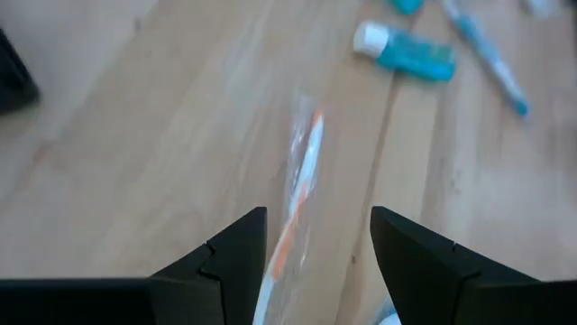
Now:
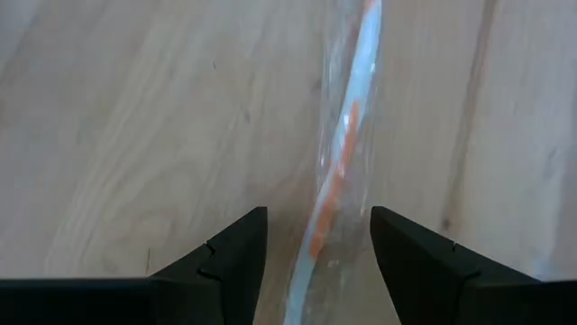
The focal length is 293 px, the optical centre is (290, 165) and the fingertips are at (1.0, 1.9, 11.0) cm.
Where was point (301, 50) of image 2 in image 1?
[273, 141]
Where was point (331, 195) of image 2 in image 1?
[288, 238]
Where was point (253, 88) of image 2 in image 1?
[241, 163]
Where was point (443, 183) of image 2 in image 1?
[353, 235]
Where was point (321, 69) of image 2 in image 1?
[285, 156]
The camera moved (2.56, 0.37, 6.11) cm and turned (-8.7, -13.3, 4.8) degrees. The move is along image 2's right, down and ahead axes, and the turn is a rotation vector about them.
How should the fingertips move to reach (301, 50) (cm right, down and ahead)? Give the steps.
Same point in image 1: (273, 141)
Lens distortion: small
With the camera's turn undone = (273, 141) rotated by (8.7, 13.3, -4.8) degrees = (338, 93)
Parallax in y = 93 - 50 = 43 px
Pixels from centre = 93 - 165 = -72 px
Depth = (focal length * move down - pixels from centre * move ahead) / parallax = (293 * 0.37 - (-72) * 6.11) / 43 = (108.41 - (-439.92)) / 43 = 548.33 / 43 = 12.8 cm
Right of the camera = (x - centre x) * depth / focal length = (301 - 290) * 12.8 / 293 = 0.5 cm
Down from the camera = (y - centre y) * depth / focal length = (50 - 165) * 12.8 / 293 = -5.0 cm
Offset = (right, down, depth) - fingertips = (0.5, -5.0, 12.8) - (1.0, 1.9, 11.0) = (-0.5, -6.9, 1.8) cm
Between the fingers? no
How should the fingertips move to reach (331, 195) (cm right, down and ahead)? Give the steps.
Same point in image 1: (288, 238)
Lens distortion: small
With the camera's turn undone = (288, 238) rotated by (8.7, 13.3, -4.8) degrees = (361, 190)
Parallax in x = 361 - 331 = 30 px
Pixels from centre = 361 - 290 = 71 px
Depth = (focal length * move right - pixels from centre * move ahead) / parallax = (293 * 2.56 - 71 * 6.11) / 30 = (750.08 - 433.81) / 30 = 316.27 / 30 = 10.5 cm
Right of the camera = (x - centre x) * depth / focal length = (331 - 290) * 10.5 / 293 = 1.5 cm
Down from the camera = (y - centre y) * depth / focal length = (195 - 165) * 10.5 / 293 = 1.1 cm
Offset = (right, down, depth) - fingertips = (1.5, 1.1, 10.5) - (1.0, 1.9, 11.0) = (0.5, -0.8, -0.5) cm
Between the fingers? yes
